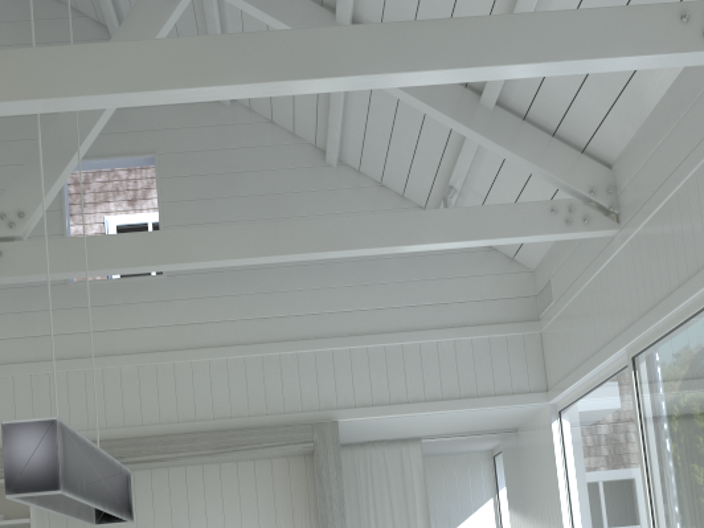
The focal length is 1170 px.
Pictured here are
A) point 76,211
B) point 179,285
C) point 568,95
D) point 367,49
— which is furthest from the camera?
point 76,211

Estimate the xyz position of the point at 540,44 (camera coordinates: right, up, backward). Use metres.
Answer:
(0.72, 0.83, -4.68)

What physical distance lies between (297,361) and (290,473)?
2.94ft

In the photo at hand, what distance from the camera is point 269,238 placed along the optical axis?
6.83m

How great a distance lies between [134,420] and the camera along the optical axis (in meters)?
8.79

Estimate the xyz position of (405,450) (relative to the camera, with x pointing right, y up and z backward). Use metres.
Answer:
(0.47, -1.63, -10.17)

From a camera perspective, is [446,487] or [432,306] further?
[446,487]

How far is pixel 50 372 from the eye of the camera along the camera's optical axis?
8.84 meters

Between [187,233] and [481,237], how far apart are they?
1702mm

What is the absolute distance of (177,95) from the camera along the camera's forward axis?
4.61 metres

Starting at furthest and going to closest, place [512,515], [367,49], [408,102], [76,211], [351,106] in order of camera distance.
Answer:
[76,211] → [512,515] → [351,106] → [408,102] → [367,49]

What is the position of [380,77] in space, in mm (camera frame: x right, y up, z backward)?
(108, 704, -4634)

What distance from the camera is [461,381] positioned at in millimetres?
8993

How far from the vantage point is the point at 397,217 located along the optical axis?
6904mm

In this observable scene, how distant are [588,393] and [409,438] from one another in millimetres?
2533

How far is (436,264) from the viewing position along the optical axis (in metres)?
9.23

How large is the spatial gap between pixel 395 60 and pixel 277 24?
2.77 m

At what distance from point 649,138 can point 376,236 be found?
1.59 meters

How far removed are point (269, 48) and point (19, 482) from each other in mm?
1885

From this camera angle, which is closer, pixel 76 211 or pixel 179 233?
pixel 179 233

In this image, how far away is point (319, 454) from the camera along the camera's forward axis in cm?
870

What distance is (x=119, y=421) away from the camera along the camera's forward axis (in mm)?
8784

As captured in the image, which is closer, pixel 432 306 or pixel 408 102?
pixel 408 102
